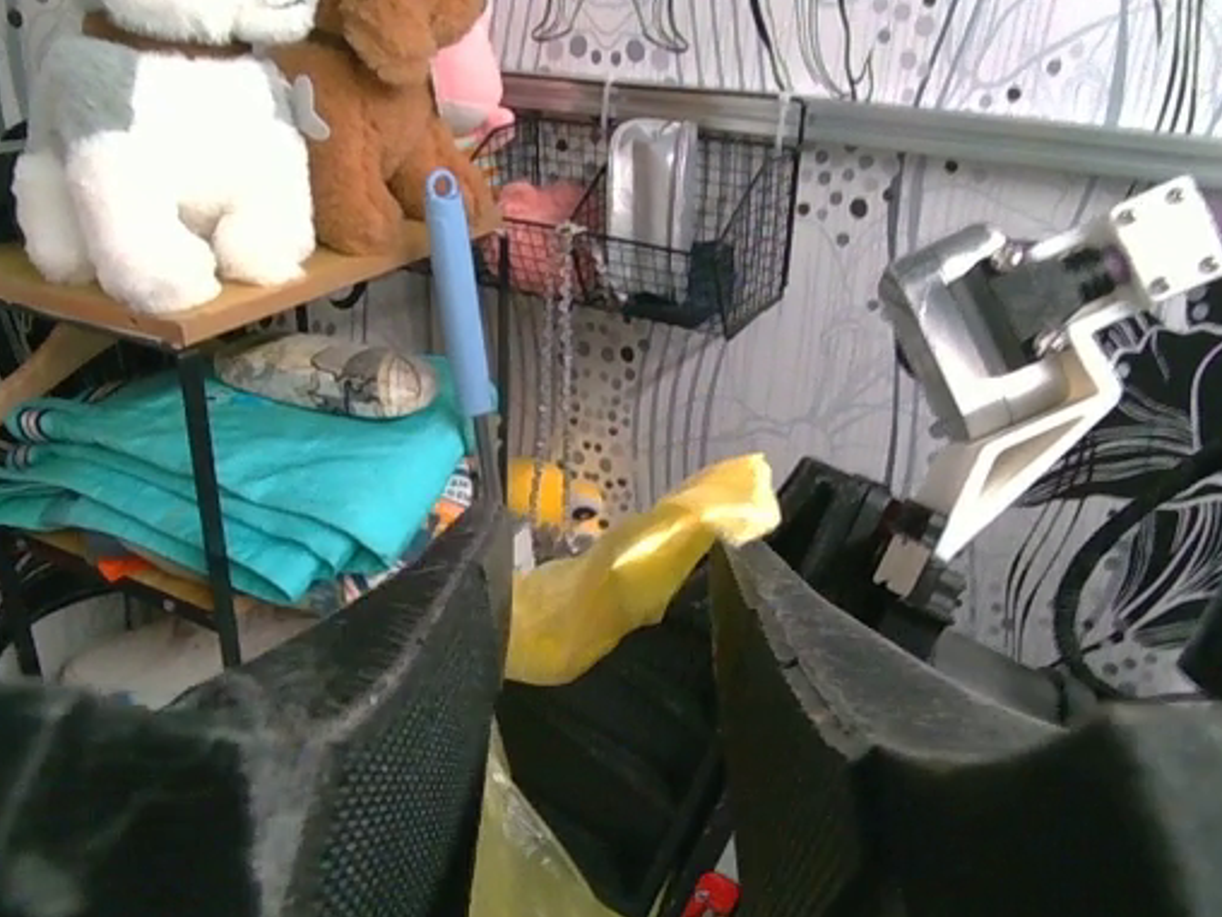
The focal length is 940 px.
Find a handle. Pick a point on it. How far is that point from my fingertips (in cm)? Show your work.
Where the fingertips would meet: pixel (606, 529), depth ≈ 15.0 cm
Handle: pixel (443, 205), depth ≈ 55.8 cm
Forward = object depth - fingertip depth = 55.8 - 15.0 = 40.8 cm
Right of the fingertips ≈ -10.2 cm
Down from the fingertips ≈ -15.0 cm
Total distance = sqrt(forward^2 + right^2 + down^2) = sqrt(40.8^2 + (-10.2)^2 + (-15.0)^2) = 44.7 cm
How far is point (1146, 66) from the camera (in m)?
0.625
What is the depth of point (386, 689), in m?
0.079
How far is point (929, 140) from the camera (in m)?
0.705
